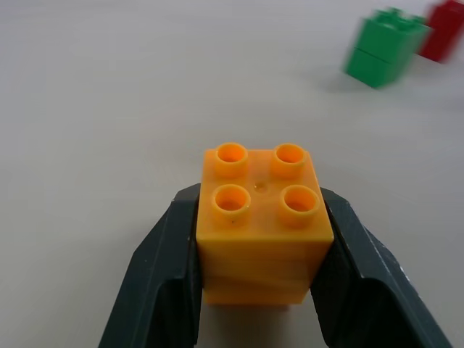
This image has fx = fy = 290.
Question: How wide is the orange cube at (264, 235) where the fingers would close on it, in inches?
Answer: It measures about 1.2 in.

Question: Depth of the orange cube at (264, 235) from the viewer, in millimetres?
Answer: It's about 65 mm away.

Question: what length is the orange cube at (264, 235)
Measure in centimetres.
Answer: 4.4 cm or so.

